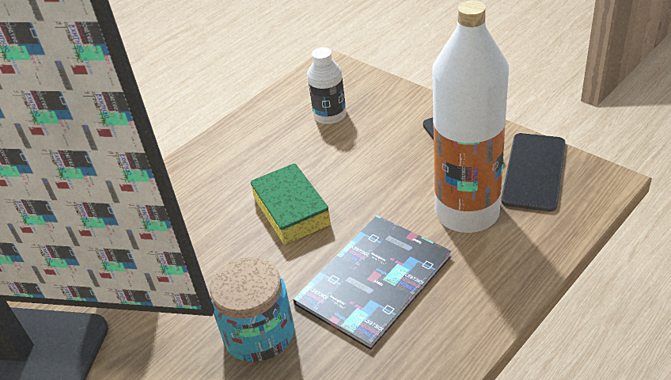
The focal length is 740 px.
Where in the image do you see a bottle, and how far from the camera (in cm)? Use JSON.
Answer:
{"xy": [326, 88], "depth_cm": 115.1}

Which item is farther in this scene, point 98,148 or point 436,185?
point 436,185

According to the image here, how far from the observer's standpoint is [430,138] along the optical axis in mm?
1144

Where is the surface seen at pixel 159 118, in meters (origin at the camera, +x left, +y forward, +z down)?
(0.605, 2.555, -0.246)

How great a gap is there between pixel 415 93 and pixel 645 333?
2.988 feet

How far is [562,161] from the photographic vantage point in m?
1.065

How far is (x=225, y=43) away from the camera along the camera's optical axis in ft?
9.434

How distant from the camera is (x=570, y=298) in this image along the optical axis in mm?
1821

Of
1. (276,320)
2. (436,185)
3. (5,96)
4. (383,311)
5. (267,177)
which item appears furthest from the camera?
(267,177)

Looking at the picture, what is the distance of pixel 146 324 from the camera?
36.82 inches

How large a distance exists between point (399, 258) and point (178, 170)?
398 mm

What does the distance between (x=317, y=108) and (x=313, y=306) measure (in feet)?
1.261

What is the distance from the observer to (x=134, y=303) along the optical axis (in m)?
0.757

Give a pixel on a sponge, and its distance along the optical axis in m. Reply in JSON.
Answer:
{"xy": [290, 203], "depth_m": 1.018}

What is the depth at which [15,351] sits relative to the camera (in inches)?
34.84

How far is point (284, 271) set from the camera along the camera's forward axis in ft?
3.203

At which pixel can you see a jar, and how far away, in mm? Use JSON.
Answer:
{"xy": [252, 309], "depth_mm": 813}

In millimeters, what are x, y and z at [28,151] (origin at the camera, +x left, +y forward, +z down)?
(259, 628, -32)

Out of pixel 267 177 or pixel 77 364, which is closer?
pixel 77 364

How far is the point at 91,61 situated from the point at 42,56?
3.9cm
